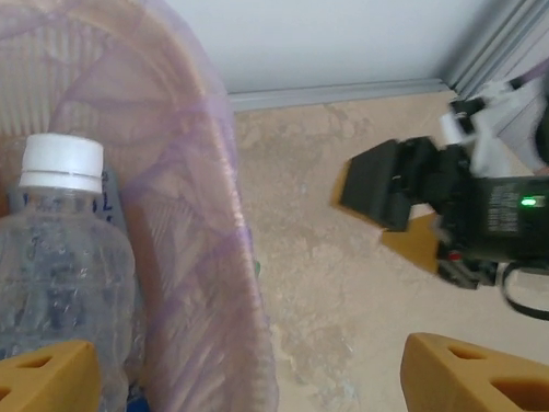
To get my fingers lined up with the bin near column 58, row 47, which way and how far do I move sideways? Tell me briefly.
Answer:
From here, 9.3 cm left.
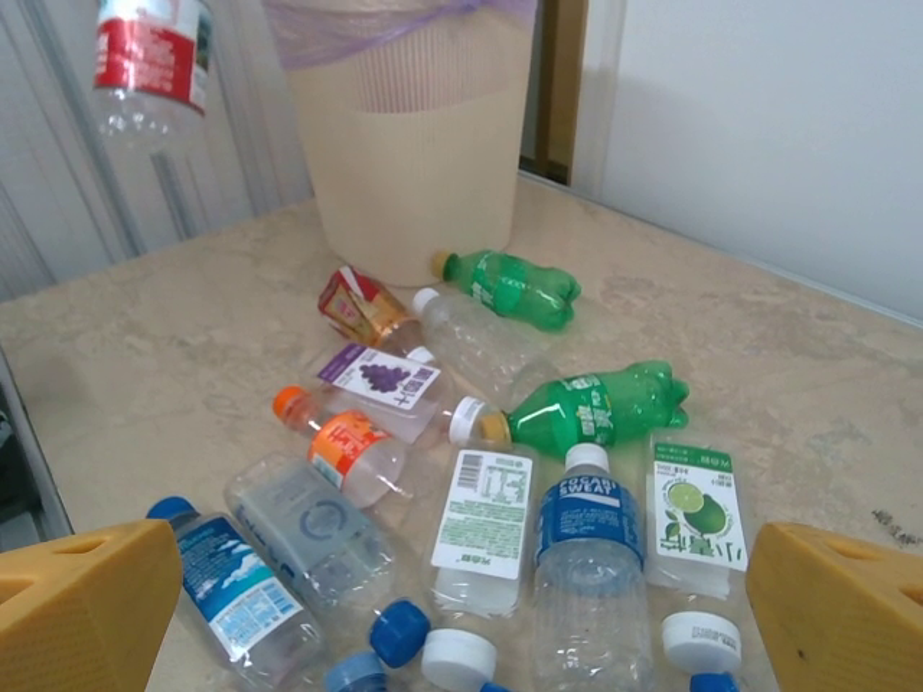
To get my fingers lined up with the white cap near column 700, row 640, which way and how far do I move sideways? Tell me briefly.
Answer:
From here, 12.6 cm right.
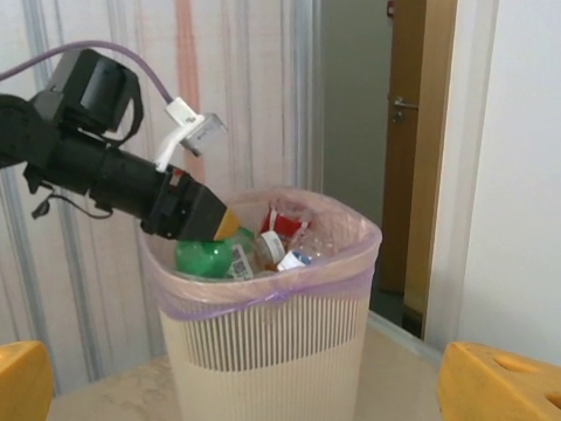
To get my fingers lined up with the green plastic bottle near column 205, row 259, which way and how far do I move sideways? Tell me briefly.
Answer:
From here, 4.1 cm left.
